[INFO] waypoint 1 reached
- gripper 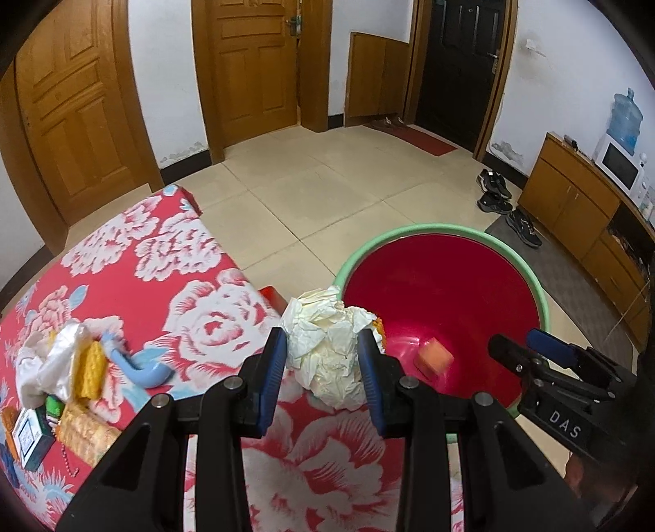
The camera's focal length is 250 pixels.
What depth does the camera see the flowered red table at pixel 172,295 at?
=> About 18.9 cm from the camera.
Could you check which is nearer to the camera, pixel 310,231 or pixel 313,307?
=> That would be pixel 313,307.
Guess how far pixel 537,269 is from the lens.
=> About 92.7 cm.
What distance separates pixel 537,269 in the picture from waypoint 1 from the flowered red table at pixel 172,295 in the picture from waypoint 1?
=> That's roughly 141.1 cm.
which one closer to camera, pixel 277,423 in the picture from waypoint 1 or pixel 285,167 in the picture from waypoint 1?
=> Pretty sure it's pixel 277,423 in the picture from waypoint 1.
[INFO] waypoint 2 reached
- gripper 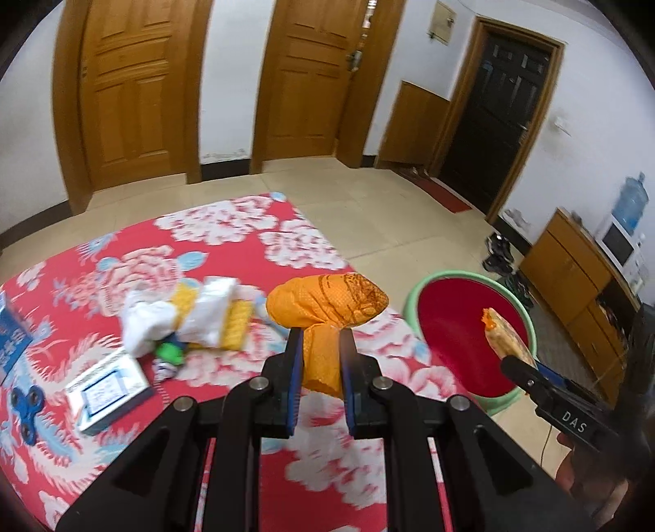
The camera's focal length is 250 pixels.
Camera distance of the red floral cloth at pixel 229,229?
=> Estimated at 32.7 cm.
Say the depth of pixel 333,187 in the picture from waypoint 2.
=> Somewhere near 169.5 cm.
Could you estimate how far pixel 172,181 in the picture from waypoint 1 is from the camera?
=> Pixel 172,181 in the picture from waypoint 1 sits about 133.6 cm away.
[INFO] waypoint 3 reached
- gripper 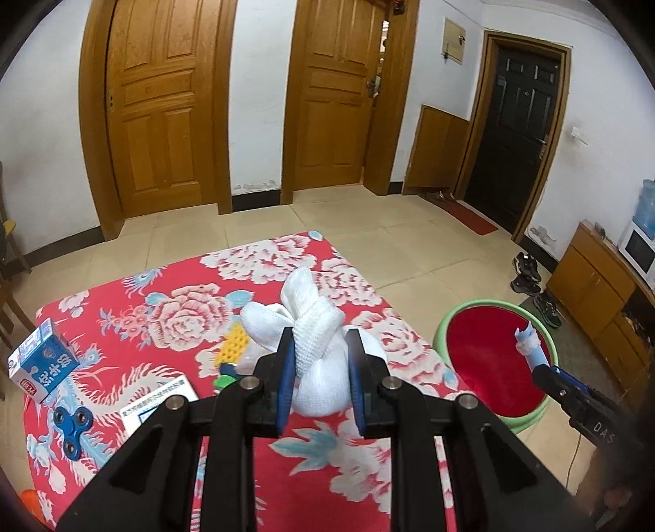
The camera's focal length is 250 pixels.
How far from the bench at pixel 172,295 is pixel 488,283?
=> ~156.7 cm
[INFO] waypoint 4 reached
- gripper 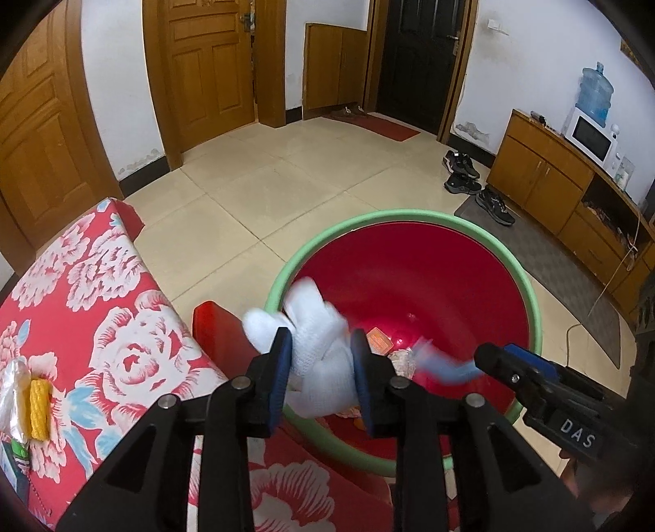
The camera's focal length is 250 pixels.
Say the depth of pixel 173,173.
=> Roughly 129.6 cm.
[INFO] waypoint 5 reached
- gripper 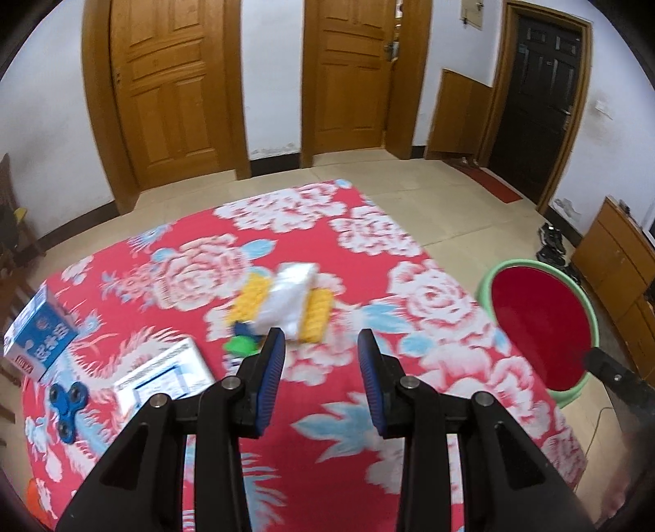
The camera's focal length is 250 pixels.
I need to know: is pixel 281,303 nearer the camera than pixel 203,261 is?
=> Yes
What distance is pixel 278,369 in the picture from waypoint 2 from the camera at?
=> Around 8.4 cm.
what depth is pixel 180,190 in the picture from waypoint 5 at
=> Looks like 145.8 cm.
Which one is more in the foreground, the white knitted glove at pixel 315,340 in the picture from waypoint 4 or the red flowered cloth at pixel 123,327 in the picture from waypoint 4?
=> Going with the white knitted glove.
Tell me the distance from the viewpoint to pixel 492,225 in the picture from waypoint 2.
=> It's about 194.7 cm away.
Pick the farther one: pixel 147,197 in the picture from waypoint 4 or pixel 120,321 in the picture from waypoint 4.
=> Pixel 147,197 in the picture from waypoint 4, I'd say.
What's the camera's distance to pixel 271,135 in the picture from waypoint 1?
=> 177.5 cm, roughly.
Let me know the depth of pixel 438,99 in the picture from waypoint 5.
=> Maybe 155.8 cm.
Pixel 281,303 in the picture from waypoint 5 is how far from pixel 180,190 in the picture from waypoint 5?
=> About 169.5 cm apart.
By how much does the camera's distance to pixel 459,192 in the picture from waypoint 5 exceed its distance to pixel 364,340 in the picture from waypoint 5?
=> Pixel 459,192 in the picture from waypoint 5 is farther by 148.7 cm.
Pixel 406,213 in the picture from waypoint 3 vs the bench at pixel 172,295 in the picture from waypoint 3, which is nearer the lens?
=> the bench at pixel 172,295 in the picture from waypoint 3
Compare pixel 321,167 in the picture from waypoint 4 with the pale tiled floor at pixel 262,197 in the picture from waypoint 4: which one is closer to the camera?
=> That's the pale tiled floor at pixel 262,197 in the picture from waypoint 4.
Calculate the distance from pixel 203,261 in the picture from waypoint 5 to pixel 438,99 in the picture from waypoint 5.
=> I'd say 218.7 cm.
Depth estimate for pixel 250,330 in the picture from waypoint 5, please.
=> Maybe 18.3 cm.
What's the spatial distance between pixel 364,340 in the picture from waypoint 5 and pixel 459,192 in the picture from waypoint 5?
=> I'd say 187.8 cm.
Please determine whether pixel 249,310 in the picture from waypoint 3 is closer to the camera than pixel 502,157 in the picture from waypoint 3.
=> Yes
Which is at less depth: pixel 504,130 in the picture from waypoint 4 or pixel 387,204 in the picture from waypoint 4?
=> Pixel 387,204 in the picture from waypoint 4, it seems.
